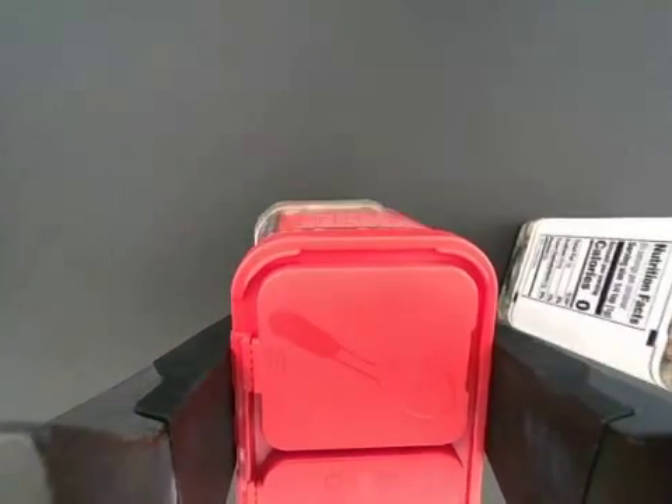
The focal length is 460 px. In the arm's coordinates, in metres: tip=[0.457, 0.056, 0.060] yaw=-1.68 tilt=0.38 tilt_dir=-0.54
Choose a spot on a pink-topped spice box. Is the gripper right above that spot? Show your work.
Pink-topped spice box: pixel (360, 367)
Where the gripper would land: (354, 336)
Offset right in the picture ~ -0.007 m
Offset up in the picture ~ 0.000 m
Picture right, in the arm's axes = (cos(yaw), sin(yaw)) = (cos(-1.68), sin(-1.68)) = (-0.109, -0.994)
Picture up, in the arm's axes = (-sin(yaw), cos(yaw)) = (0.994, -0.109)
Move = offset right * picture right + offset up * picture up = -0.007 * (-0.109, -0.994) + 0.000 * (0.994, -0.109) = (0.001, 0.007) m
Target = tip + move = (0.457, 0.056) + (0.001, 0.007) = (0.458, 0.063) m
Length of the move = sqrt(0.001**2 + 0.007**2) = 0.007 m
Lined up (within 0.02 m)? 0.007 < 0.02, so yes
